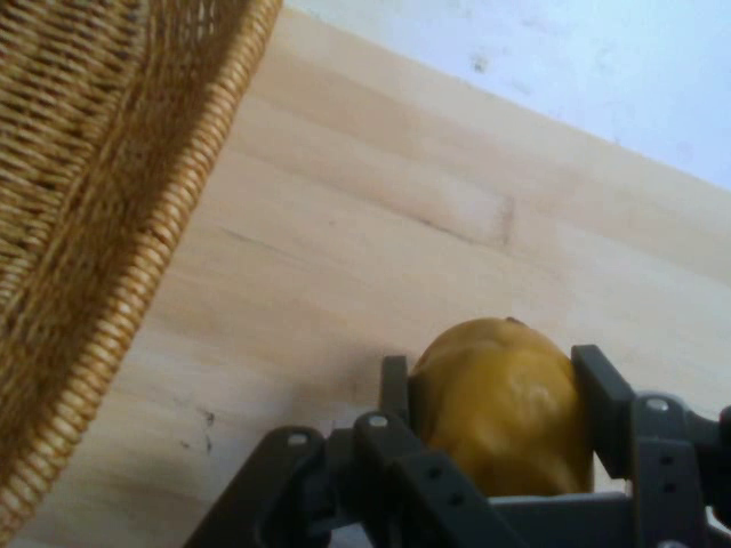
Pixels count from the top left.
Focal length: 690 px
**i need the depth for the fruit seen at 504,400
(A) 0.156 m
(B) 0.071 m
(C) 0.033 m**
A

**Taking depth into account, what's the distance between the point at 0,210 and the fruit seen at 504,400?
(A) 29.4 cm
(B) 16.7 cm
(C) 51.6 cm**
B

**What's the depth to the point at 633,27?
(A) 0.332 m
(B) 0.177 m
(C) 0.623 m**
A

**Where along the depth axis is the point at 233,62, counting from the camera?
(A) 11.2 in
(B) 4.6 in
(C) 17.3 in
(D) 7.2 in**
D

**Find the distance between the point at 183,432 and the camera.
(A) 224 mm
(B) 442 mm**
A

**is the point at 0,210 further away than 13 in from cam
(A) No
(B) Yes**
A

